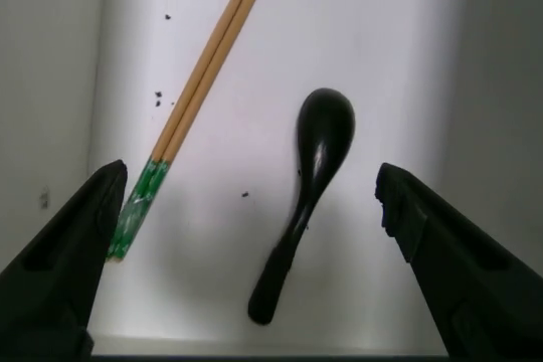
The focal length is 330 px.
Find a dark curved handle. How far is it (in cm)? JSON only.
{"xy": [262, 305], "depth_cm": 21.7}
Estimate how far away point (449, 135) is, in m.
0.214
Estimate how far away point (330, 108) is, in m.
0.201
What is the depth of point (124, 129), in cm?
21.7
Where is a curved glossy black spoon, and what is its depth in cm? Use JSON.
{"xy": [327, 119], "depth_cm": 20.1}
